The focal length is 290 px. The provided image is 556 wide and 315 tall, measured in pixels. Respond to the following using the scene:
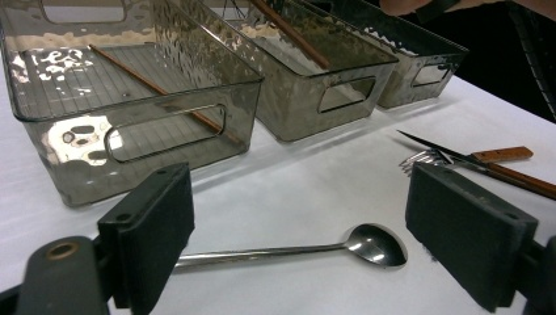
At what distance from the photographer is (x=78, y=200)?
190 mm

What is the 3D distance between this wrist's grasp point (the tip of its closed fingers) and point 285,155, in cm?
16.7

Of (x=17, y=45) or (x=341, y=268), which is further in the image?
(x=17, y=45)

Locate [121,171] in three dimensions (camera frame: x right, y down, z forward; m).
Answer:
(-0.108, 0.009, 0.195)

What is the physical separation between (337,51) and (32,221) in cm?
37.0

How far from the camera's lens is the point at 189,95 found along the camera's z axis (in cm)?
18.9

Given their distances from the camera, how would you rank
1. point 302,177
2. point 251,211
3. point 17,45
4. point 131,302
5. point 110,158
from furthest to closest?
1. point 17,45
2. point 302,177
3. point 251,211
4. point 110,158
5. point 131,302

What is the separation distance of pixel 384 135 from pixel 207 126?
0.206 m

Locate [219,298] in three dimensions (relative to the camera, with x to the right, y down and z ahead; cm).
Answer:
(-3.5, 8.4, 17.0)

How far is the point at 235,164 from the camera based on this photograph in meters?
0.256

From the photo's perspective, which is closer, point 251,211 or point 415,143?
point 251,211

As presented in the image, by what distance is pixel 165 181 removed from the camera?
78mm

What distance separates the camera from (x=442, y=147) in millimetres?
325

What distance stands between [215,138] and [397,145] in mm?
215

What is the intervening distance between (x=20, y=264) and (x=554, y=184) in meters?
0.500

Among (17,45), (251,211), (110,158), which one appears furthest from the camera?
(17,45)

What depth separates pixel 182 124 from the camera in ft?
0.925

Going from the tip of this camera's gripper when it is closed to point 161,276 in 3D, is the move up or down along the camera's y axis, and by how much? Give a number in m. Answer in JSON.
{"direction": "down", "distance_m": 0.022}

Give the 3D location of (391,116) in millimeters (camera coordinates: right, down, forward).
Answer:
(152, -56, 380)

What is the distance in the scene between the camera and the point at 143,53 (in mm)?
378

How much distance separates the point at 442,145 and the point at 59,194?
391 millimetres

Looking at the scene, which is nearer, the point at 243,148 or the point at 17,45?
the point at 243,148

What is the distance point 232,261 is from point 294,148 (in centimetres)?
13.6

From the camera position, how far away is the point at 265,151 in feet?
0.914

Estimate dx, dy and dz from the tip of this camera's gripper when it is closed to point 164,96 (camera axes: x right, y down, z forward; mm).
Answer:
(-81, -46, 66)

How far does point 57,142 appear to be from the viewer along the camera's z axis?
0.518ft

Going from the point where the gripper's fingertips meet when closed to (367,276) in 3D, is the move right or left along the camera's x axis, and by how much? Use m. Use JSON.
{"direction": "right", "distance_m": 0.054}
